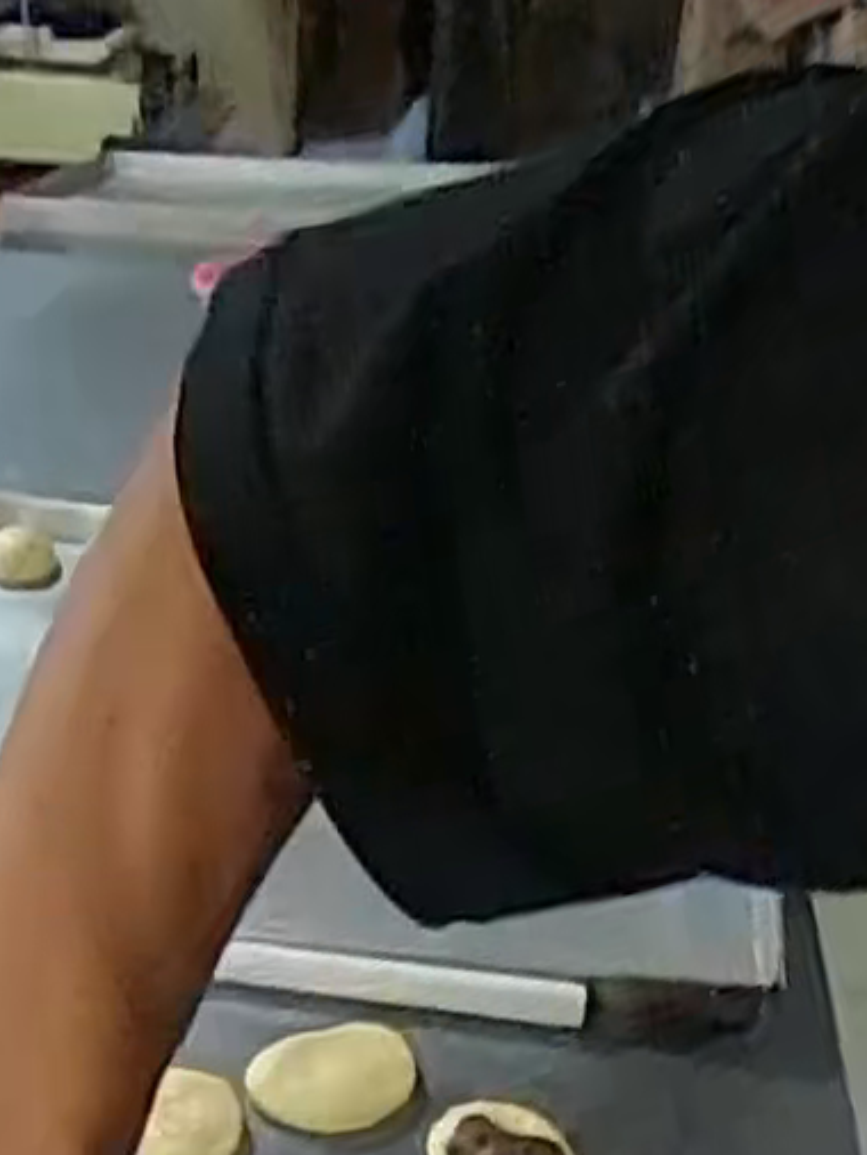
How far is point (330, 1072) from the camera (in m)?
0.740
